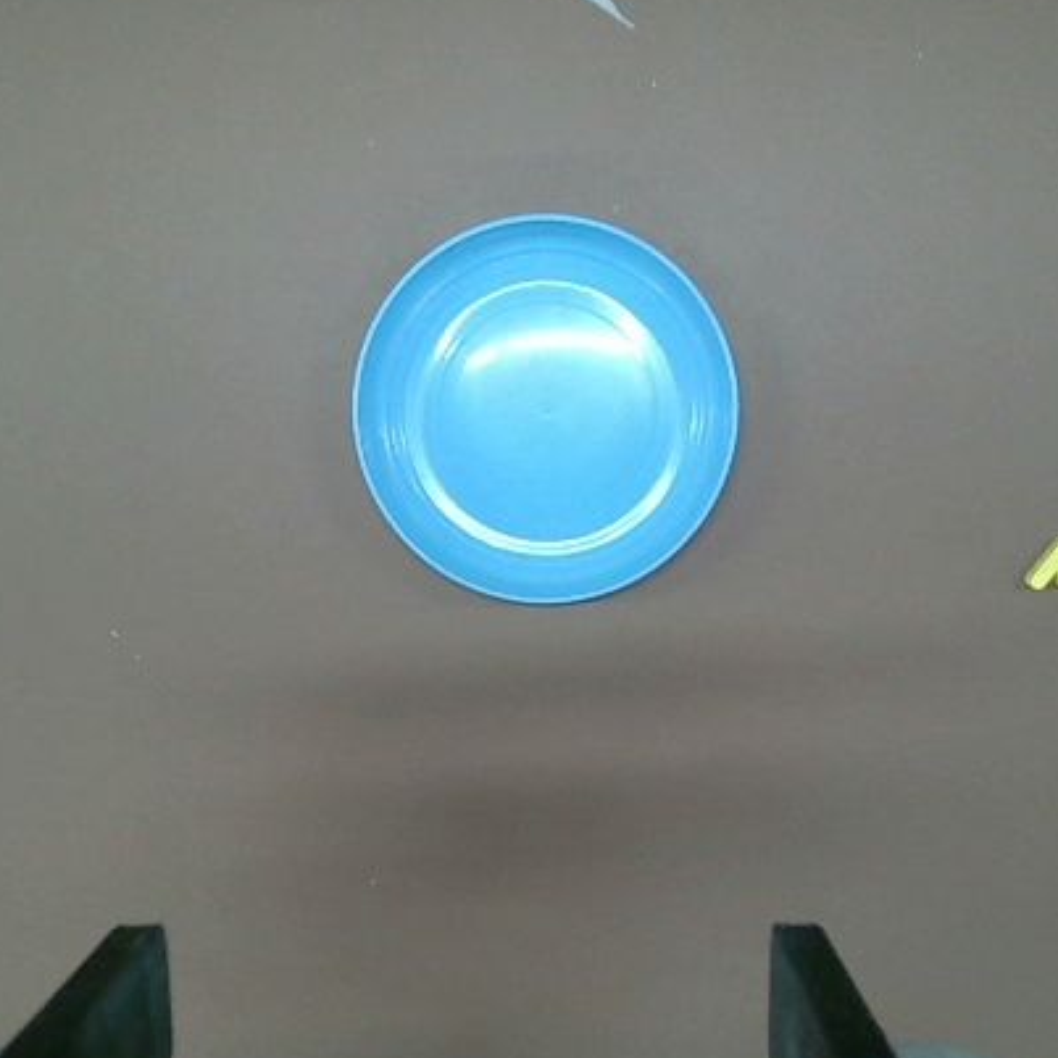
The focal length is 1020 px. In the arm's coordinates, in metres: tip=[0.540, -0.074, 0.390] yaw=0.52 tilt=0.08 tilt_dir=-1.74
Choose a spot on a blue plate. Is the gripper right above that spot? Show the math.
Blue plate: pixel (543, 385)
Going straight down, the gripper lands at: (554, 573)
Error right in the image ≈ -0.005 m
Error up in the image ≈ 0.097 m
Image right, in the arm's axes = (cos(yaw), sin(yaw)) = (cos(0.52), sin(0.52)) = (0.868, 0.497)
Image up, in the arm's axes = (-sin(yaw), cos(yaw)) = (-0.497, 0.868)
Move = error right × image right + error up × image up = -0.005 × (0.868, 0.497) + 0.097 × (-0.497, 0.868) = (-0.053, 0.082) m
New position = tip + move = (0.540, -0.074) + (-0.053, 0.082) = (0.487, 0.008) m
Distance to move = √((-0.053)² + 0.082²) = 0.098 m
Lined up (within 0.02 m)? 0.098 ≥ 0.02, so no
